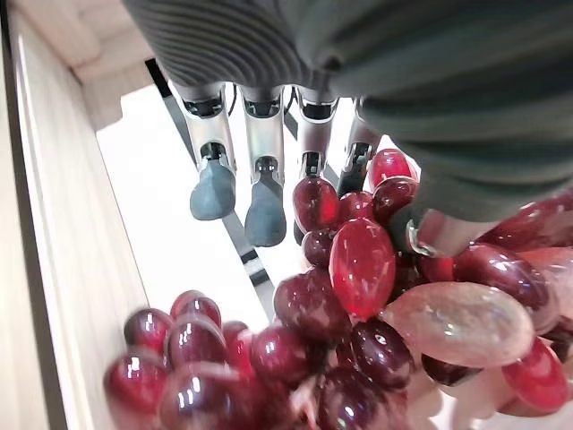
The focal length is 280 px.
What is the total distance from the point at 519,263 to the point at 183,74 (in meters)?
0.127

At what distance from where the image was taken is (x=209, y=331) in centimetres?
10.9

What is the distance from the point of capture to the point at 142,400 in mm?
102

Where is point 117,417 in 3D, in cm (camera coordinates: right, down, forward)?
(-6.3, 6.7, 10.2)

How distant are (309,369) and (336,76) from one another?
0.084 m

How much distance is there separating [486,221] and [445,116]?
34mm

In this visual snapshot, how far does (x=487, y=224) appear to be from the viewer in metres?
0.072

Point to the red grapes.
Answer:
(358, 296)

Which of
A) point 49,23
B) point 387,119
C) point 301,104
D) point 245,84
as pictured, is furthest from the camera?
point 49,23

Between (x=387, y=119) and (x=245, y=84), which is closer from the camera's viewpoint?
(x=387, y=119)

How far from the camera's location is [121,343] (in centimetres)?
12.7

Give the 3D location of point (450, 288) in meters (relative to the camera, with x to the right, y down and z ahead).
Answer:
(0.050, 0.018, 0.088)

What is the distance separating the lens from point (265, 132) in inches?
4.80

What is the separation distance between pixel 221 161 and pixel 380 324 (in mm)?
93

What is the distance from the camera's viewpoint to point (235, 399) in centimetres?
8.7

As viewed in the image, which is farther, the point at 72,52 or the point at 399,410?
the point at 72,52

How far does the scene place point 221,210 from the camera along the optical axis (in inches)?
4.61

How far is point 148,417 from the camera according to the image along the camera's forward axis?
0.101 m
